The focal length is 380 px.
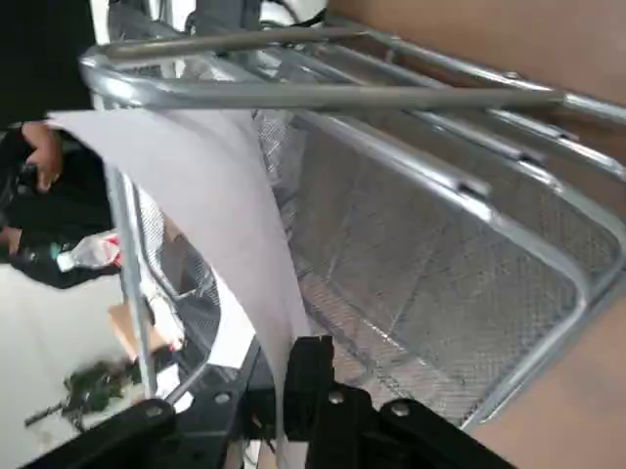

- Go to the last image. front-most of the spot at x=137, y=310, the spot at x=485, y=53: spot at x=137, y=310
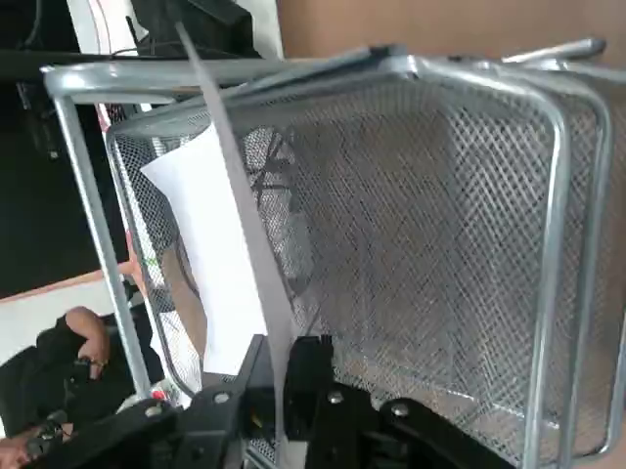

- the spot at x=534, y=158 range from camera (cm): 14
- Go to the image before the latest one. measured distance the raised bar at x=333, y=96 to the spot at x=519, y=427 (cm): 37
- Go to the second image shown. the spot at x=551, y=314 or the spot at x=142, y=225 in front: spot at x=551, y=314
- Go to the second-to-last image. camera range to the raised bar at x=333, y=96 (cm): 15
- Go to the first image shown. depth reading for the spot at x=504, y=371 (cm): 17
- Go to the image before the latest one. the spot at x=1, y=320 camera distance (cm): 382
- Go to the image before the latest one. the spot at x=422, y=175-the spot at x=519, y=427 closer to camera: spot at x=422, y=175
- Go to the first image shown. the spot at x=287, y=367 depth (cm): 13
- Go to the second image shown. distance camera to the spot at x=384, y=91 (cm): 15
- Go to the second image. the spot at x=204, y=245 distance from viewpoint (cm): 32
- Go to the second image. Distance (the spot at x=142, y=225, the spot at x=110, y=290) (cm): 19
